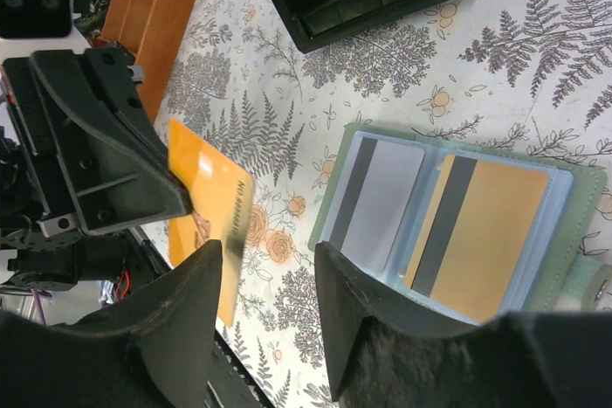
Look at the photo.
Depth reading at the orange credit card seen at [218, 183] in cm? Leave out the unit.
14.4
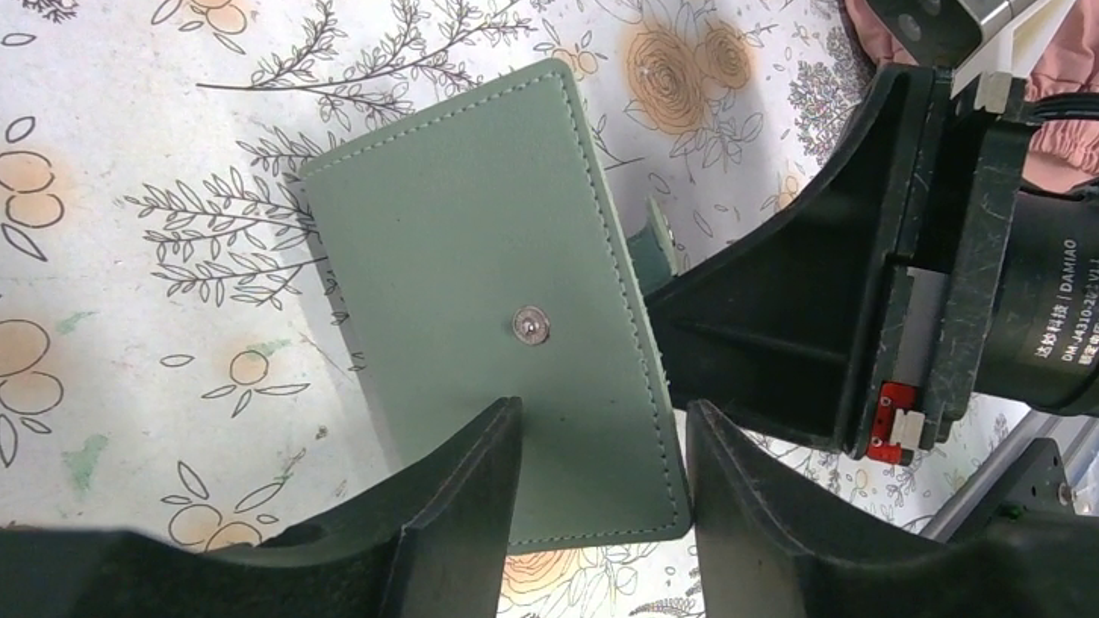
Depth reading at the sage-green folding wallet in cm? Leave out the unit.
14.4
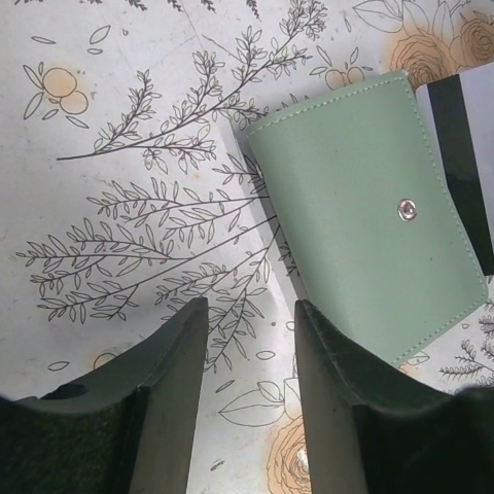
Depth reading at the wallet seen at [393, 283] in cm? Leave out the unit.
16.9
